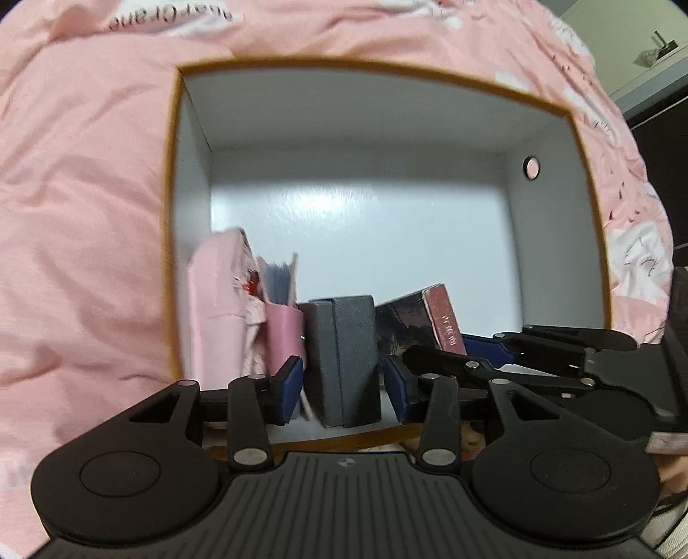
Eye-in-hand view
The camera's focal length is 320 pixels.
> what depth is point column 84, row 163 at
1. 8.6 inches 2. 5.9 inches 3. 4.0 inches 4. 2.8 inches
2.
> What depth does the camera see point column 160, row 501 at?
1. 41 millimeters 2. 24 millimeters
1.
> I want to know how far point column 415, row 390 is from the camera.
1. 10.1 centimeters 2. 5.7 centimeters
1.
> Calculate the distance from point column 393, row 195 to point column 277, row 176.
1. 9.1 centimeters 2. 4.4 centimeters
1.
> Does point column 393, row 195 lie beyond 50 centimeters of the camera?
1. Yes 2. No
2.
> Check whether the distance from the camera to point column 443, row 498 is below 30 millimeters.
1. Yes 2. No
2.
